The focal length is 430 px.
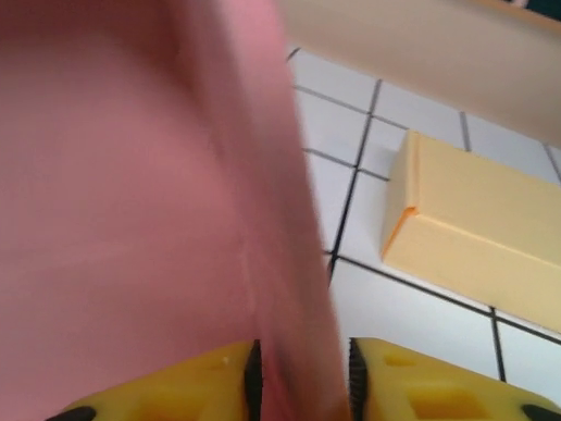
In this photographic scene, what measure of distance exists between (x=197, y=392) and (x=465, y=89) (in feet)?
1.678

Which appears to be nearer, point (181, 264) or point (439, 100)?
point (181, 264)

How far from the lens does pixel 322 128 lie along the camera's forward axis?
14.20 inches

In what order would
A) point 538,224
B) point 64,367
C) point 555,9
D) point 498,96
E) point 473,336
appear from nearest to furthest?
point 64,367 → point 473,336 → point 538,224 → point 555,9 → point 498,96

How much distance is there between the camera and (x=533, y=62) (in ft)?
1.505

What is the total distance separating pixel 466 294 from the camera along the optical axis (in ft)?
0.823

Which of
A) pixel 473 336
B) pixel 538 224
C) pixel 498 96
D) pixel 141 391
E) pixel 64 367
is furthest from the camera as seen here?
pixel 498 96

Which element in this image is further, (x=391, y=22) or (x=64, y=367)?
(x=391, y=22)

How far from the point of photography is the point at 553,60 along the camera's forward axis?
45.2 cm

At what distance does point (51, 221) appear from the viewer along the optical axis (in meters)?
0.130

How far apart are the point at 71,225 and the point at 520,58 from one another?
49.6 cm

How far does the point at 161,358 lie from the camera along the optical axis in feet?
0.432

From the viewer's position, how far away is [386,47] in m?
0.492

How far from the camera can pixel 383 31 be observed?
483 mm

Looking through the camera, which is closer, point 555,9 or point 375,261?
point 375,261

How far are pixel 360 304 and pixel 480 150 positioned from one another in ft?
0.858

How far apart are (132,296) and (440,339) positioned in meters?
0.163

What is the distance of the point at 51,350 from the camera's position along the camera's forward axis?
5.06 inches

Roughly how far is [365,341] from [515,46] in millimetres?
485

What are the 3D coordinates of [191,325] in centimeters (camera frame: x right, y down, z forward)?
(-2.7, 3.6, 13.5)

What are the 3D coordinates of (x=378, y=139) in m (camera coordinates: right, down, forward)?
(0.086, -0.062, 0.372)

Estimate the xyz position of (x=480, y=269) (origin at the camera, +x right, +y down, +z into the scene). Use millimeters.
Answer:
(113, 33, 239)

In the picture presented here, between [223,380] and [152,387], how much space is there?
0.011 meters
